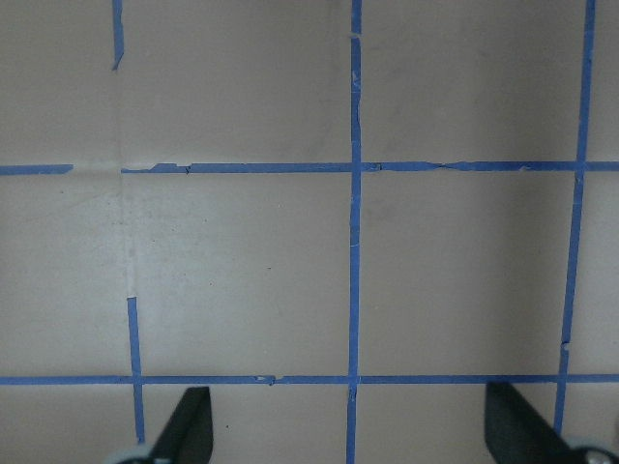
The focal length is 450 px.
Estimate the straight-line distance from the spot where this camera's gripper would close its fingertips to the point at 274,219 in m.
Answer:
0.343

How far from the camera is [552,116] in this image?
472mm

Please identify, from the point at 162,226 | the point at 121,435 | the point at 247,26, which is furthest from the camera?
the point at 121,435

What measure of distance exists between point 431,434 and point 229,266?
0.311m

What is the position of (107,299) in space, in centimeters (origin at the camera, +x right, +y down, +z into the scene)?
(-22.8, 7.4, 50.5)

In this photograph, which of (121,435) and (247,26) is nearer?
(247,26)

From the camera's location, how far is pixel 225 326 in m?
0.511

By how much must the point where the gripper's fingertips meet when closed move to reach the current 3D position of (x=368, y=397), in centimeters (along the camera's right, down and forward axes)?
(5.6, 13.5, 36.5)

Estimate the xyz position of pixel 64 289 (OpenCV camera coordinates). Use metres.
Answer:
(-0.277, 0.063, 0.503)

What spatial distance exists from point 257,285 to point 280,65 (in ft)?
0.779

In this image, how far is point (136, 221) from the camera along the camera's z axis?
492 millimetres

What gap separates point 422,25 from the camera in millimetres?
457

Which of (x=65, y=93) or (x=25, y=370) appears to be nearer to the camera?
(x=65, y=93)

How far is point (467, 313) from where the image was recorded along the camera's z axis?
50.9cm

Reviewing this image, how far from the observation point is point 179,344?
51.4 cm

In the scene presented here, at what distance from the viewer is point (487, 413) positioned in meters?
0.143

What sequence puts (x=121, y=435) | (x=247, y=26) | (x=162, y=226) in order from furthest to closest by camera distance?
(x=121, y=435) > (x=162, y=226) > (x=247, y=26)

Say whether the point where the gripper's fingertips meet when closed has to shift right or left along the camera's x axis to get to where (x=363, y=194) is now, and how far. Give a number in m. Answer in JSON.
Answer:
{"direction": "right", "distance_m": 0.045}

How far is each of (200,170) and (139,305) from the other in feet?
0.554

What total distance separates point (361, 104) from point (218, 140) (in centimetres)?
15.6

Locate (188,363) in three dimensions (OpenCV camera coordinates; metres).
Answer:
(-0.141, 0.150, 0.518)

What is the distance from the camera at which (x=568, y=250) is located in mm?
497

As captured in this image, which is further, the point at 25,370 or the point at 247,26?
the point at 25,370

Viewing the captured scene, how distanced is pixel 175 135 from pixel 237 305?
0.648 feet

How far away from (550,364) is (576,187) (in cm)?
20.6

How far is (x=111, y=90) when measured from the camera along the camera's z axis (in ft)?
1.539

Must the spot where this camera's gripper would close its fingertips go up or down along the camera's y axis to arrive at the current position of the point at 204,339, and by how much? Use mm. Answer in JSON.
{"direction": "down", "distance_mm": 64}
